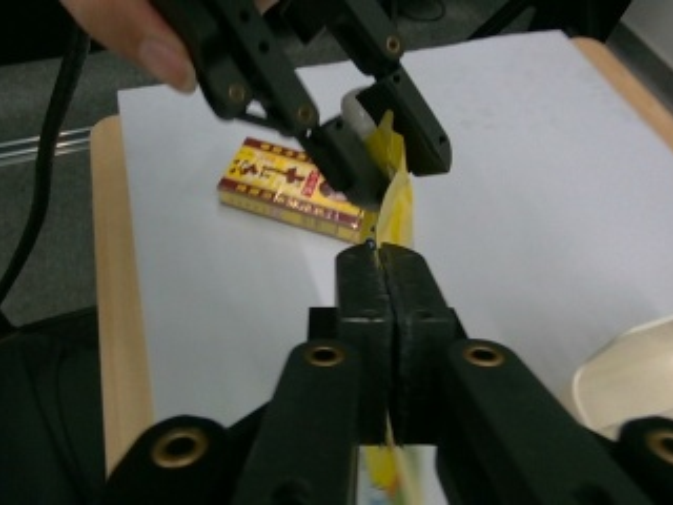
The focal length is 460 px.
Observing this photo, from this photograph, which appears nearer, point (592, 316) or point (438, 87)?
point (592, 316)

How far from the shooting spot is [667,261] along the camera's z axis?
14.55 inches

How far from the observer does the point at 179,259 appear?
350 millimetres

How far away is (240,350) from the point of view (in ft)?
1.032

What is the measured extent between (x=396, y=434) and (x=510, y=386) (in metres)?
0.028

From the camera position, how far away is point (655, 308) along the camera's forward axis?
1.137 ft

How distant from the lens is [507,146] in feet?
1.417

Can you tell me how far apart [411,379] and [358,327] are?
0.013 meters

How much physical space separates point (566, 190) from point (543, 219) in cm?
4.4

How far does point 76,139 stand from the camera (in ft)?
4.129

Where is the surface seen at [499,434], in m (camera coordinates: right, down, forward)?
(0.019, 0.022, 0.054)

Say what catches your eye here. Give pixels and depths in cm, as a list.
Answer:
- box [295, 196]: 35.8 cm

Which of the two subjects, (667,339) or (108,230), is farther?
(108,230)

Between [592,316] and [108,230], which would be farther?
[108,230]

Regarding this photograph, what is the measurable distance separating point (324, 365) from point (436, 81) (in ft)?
1.527

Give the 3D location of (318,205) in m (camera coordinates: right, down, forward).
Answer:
(-0.014, -0.037, 0.355)

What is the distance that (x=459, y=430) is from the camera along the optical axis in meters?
0.068

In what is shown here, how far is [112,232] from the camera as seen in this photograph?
1.212ft
